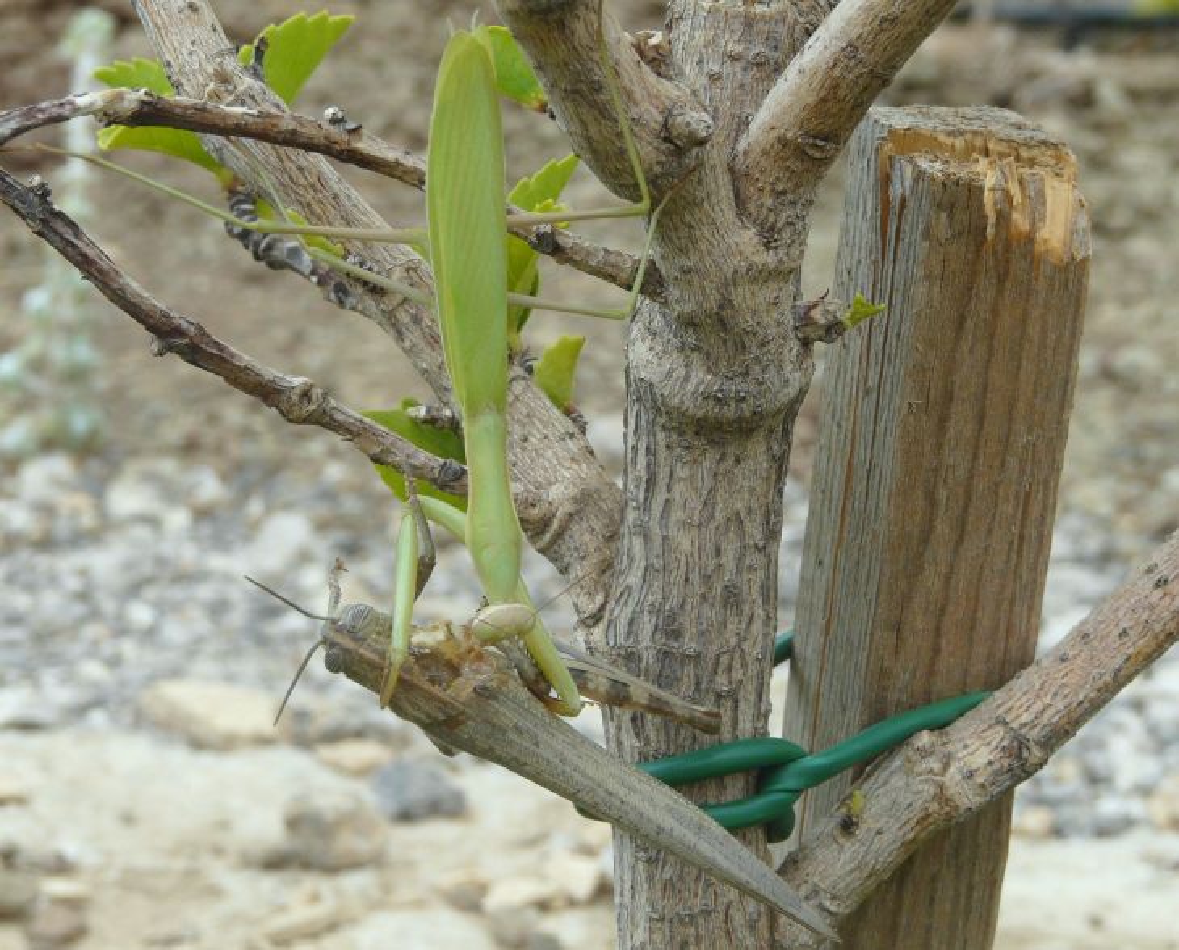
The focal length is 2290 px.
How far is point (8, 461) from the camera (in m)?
0.673
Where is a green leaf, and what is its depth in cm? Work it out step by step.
Pixel: (519, 249)
Edge pixels: (509, 343), (549, 162)
Size in the image = √((549 - 509)² + (343 - 162)²) = 185 px
Physical size ≈ 2.2 cm
Depth = focal length × physical size / size in the image = 2290 × 2.2 / 185 = 27.2 cm
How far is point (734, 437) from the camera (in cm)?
25.0
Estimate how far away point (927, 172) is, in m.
0.259
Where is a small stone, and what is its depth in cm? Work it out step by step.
Pixel: (212, 713)
Edge pixels: (139, 700), (281, 726)
Size in the image = √((281 - 139)² + (726 - 700)²) = 144 px
Physical size ≈ 3.3 cm
Depth = focal length × physical size / size in the image = 2290 × 3.3 / 144 = 52.5 cm
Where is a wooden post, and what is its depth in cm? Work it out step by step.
Pixel: (940, 464)
Edge pixels: (895, 942), (973, 109)
Size in the image = √((973 - 895)² + (942 - 109)²) = 837 px
Physical size ≈ 10.0 cm
Depth = focal length × physical size / size in the image = 2290 × 10.0 / 837 = 27.4 cm
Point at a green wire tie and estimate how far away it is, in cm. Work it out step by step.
Pixel: (795, 760)
Edge pixels: (646, 773), (989, 695)
Size in the image = √((989 - 646)² + (773 - 695)²) = 352 px
Physical size ≈ 4.1 cm
Depth = focal length × physical size / size in the image = 2290 × 4.1 / 352 = 26.7 cm
